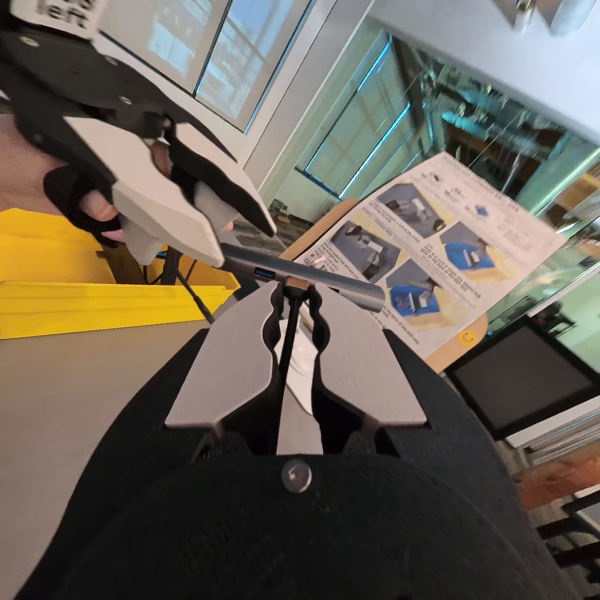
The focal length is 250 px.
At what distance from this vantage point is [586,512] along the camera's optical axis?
21.88 inches

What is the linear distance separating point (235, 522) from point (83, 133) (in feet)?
0.528

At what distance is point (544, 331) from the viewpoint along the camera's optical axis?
0.725 m

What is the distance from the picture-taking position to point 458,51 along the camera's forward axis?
2205mm

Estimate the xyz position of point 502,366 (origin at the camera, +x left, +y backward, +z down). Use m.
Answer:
(-0.628, -0.780, 0.206)

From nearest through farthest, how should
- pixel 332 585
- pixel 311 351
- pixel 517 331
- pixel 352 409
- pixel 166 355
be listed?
pixel 332 585, pixel 352 409, pixel 166 355, pixel 311 351, pixel 517 331

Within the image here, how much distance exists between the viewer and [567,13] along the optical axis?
1.742 meters

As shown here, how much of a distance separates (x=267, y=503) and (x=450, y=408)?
0.168 feet

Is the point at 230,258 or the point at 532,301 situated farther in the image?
the point at 532,301

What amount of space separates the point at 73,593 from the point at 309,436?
457mm

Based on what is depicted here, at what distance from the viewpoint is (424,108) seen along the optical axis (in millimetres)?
4055

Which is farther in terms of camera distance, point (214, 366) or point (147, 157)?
point (147, 157)

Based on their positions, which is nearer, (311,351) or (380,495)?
(380,495)

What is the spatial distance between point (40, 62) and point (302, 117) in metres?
3.445

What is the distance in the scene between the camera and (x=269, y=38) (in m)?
2.566

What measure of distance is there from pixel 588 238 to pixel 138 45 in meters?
5.181

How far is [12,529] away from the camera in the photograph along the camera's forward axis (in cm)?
19.8

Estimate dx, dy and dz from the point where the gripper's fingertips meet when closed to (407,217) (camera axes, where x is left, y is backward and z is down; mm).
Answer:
(-197, -313, -143)

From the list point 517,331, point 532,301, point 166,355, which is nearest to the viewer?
point 166,355

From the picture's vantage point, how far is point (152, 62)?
2162mm

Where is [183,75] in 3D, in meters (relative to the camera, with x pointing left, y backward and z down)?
(1.087, -2.356, -2.099)

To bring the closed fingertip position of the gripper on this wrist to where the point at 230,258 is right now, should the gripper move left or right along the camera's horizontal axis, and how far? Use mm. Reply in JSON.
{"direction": "left", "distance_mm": 40}

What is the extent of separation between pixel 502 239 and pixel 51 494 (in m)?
0.667

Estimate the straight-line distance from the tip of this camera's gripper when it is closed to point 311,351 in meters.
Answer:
0.495

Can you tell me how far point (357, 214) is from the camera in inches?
18.78

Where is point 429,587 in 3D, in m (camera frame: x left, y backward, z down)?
(-0.019, -0.038, 0.043)

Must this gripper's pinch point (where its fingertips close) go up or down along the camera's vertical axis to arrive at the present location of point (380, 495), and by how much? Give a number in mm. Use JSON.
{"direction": "down", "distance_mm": 44}
